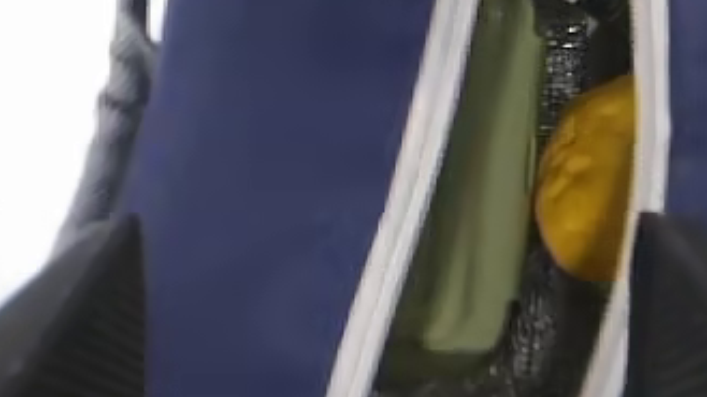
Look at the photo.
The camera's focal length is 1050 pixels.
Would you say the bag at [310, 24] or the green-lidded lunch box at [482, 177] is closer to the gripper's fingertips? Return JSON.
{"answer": "bag"}
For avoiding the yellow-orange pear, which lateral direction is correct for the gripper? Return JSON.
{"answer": "left"}
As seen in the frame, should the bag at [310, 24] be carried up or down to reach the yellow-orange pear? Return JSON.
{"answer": "down"}
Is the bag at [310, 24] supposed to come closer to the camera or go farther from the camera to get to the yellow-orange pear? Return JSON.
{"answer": "farther"}
